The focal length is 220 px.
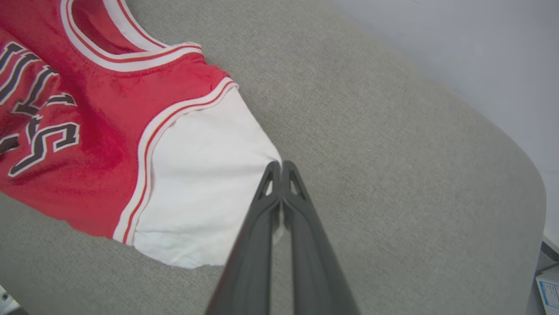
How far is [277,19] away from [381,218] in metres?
0.28

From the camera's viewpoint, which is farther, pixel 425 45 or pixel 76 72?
pixel 425 45

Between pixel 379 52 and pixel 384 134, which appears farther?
pixel 379 52

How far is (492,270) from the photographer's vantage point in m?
0.24

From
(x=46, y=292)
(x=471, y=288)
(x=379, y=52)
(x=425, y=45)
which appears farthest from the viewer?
(x=425, y=45)

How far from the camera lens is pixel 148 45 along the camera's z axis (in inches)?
8.55

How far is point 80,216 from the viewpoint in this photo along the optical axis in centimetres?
17.4

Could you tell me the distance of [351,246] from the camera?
0.21 meters

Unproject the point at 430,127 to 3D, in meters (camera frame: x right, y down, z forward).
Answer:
(0.199, -0.036, 0.272)

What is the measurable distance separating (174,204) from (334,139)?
0.17 m

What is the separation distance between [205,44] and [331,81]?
156 millimetres

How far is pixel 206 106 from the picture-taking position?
177mm

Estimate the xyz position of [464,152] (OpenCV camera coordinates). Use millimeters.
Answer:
(245, -3, 273)

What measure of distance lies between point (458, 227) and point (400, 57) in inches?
9.43

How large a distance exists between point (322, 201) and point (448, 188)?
0.539 ft

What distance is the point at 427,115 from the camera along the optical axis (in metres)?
0.28

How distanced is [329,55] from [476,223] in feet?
0.91

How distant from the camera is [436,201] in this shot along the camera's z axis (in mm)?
243

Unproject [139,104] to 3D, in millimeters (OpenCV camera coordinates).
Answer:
(-125, -46, 189)

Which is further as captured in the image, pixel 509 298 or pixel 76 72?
pixel 509 298

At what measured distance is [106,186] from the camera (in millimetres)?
177

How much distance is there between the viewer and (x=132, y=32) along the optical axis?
22.1 cm

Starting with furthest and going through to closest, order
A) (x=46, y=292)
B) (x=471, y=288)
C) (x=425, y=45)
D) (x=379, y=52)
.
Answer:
(x=425, y=45) → (x=379, y=52) → (x=471, y=288) → (x=46, y=292)
